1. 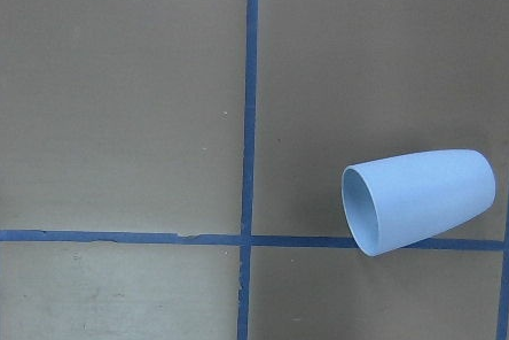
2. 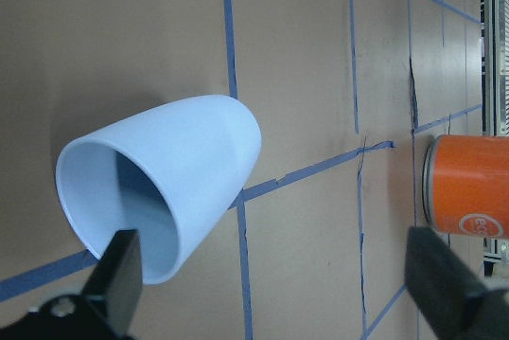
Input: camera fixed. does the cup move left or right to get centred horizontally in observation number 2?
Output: right
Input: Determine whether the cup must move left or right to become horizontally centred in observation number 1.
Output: left
